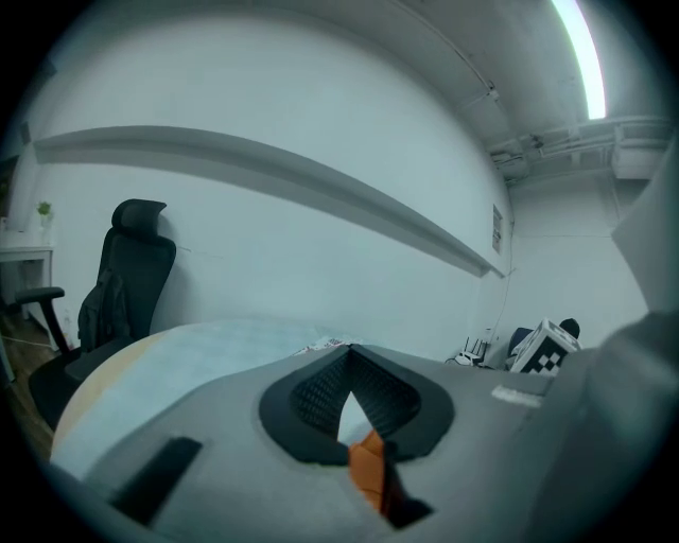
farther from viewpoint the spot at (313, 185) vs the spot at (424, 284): The spot at (424, 284)
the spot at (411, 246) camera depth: 106.2 centimeters
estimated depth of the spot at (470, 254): 127.4 centimeters
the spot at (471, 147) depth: 117.5 centimeters
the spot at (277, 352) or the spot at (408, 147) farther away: The spot at (408, 147)
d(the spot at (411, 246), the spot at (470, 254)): 76.5 centimeters
